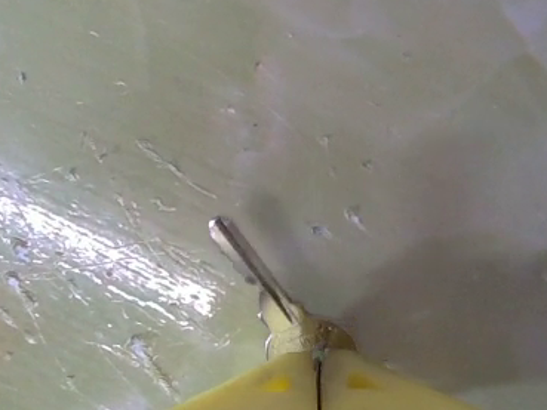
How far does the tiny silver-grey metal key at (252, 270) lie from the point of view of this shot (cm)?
10.1cm from the camera.
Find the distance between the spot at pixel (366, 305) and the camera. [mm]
Maybe 98mm.
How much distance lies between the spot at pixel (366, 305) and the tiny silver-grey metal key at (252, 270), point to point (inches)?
I get 0.8in.
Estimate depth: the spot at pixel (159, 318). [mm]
It's 105mm away.
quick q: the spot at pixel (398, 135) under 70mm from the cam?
no
